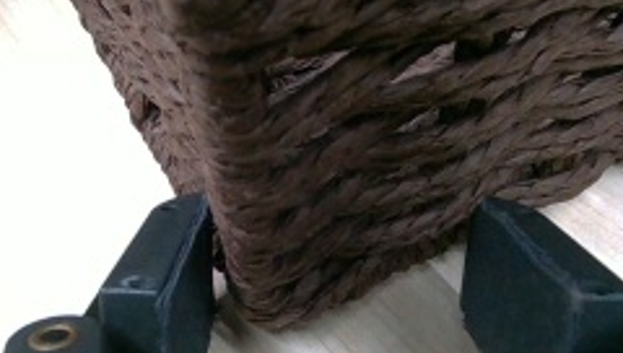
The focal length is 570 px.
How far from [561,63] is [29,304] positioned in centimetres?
10.0

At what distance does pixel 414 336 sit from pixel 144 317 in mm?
58

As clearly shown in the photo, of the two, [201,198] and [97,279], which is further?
[97,279]

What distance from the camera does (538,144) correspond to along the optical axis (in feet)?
0.280

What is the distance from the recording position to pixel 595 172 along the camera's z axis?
0.105 m

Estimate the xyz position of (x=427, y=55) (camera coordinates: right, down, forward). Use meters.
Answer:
(0.013, -0.013, 0.063)

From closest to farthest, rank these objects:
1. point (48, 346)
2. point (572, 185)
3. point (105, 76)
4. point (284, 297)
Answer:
point (48, 346)
point (284, 297)
point (572, 185)
point (105, 76)

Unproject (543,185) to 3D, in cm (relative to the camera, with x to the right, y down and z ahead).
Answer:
(3.9, 0.2, 9.8)

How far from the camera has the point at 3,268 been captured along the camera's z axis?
0.362 feet

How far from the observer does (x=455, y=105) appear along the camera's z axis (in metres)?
0.071

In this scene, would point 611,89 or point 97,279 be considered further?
point 97,279

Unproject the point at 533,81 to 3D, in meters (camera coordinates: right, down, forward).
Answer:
(0.028, -0.012, 0.073)

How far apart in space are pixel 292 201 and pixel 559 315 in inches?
1.36

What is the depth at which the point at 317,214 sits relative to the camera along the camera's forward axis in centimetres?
6.9

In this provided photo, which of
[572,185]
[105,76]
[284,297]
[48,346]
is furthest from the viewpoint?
[105,76]

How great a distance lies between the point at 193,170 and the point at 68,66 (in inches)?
2.88

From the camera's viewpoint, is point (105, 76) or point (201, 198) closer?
point (201, 198)

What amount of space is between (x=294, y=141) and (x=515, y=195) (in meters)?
0.052

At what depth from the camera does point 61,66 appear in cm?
14.0

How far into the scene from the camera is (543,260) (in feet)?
0.238

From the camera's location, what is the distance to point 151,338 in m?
0.063

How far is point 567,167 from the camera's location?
98mm

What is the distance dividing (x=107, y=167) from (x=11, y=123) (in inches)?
1.13
